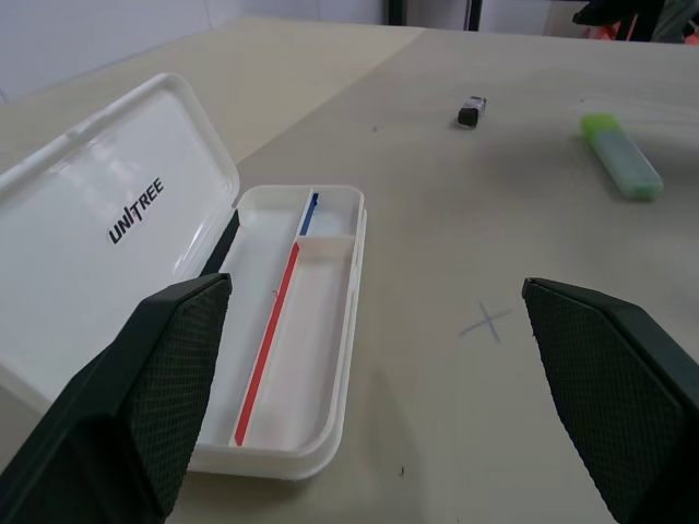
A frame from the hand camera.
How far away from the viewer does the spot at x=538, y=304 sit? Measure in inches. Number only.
3.8
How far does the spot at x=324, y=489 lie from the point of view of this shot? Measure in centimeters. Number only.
15.3
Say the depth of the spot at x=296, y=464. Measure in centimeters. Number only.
15.0
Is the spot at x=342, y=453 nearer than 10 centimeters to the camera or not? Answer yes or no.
No
